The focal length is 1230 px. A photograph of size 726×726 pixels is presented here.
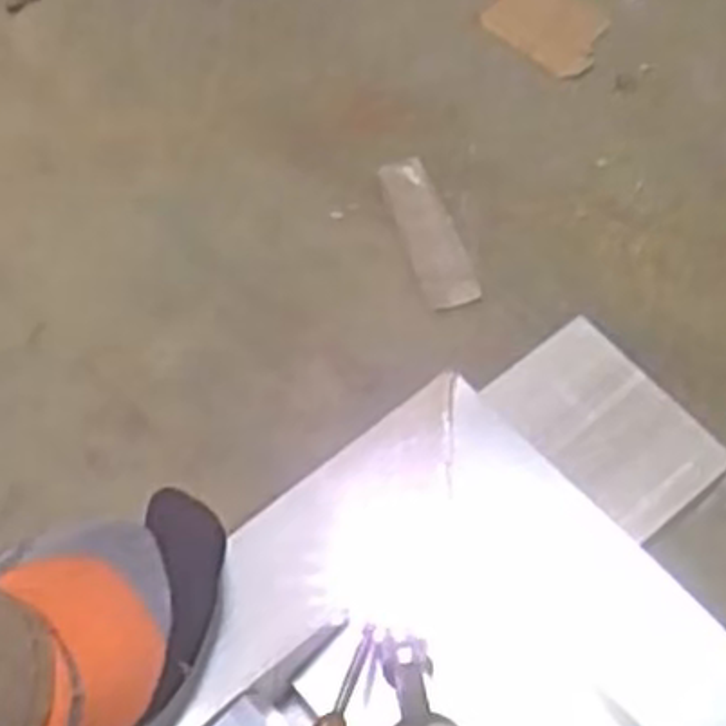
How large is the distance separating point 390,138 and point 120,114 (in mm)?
355

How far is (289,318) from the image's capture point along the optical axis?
57.86 inches

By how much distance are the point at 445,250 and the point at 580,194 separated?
0.188 m

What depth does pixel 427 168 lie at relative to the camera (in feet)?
5.171

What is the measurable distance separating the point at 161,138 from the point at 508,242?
1.549 ft

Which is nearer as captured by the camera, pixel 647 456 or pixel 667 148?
pixel 647 456

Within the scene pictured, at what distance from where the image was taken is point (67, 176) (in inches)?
63.68

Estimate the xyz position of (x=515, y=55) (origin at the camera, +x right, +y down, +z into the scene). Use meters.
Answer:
(0.202, -0.405, 1.671)

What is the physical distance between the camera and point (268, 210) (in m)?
1.575

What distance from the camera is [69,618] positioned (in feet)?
1.292

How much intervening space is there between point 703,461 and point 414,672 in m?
0.201

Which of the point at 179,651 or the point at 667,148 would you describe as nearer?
the point at 179,651

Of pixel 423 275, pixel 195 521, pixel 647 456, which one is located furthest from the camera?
pixel 423 275

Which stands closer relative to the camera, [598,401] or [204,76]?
[598,401]

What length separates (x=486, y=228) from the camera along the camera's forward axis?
5.052 feet

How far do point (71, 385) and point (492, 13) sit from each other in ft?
2.468

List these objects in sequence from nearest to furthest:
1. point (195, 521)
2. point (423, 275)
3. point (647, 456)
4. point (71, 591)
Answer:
point (71, 591) → point (195, 521) → point (647, 456) → point (423, 275)

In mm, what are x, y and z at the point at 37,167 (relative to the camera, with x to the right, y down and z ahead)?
(-419, -250, 1618)

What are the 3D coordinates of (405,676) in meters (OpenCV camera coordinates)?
(0.014, 0.104, 0.403)

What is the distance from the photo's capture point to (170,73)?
5.476 ft

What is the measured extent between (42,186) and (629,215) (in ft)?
2.450

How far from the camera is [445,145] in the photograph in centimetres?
159.0

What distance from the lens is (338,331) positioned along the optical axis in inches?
56.02
